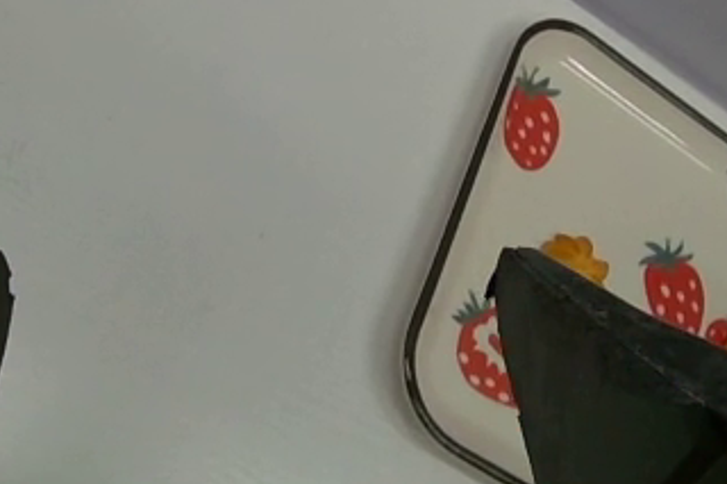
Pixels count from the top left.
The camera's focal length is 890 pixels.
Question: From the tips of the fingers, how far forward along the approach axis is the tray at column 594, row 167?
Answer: Something like 243 mm.

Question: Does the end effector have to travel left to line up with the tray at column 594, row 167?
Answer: no

